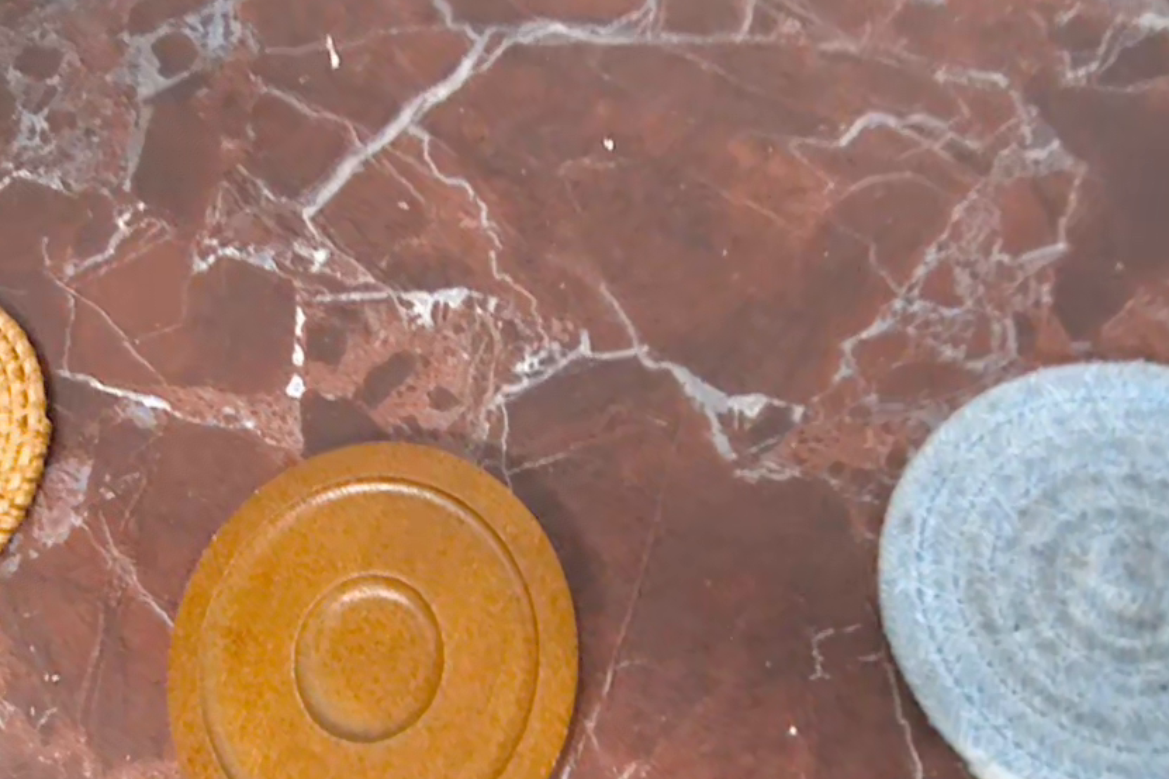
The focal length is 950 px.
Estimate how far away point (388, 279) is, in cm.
28.7
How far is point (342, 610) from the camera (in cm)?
25.2
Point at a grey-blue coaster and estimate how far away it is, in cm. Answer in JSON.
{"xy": [1150, 592], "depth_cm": 21.4}
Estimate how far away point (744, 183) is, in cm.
27.0
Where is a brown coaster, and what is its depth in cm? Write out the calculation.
Position in the image: (372, 640)
Endpoints: (170, 671), (577, 671)
Size in pixels = 577 - 170 = 407 px
True size ~ 10.8 cm
Distance = focal length * true size / size in pixels = 950 * 10.8 / 407 = 25.2 cm
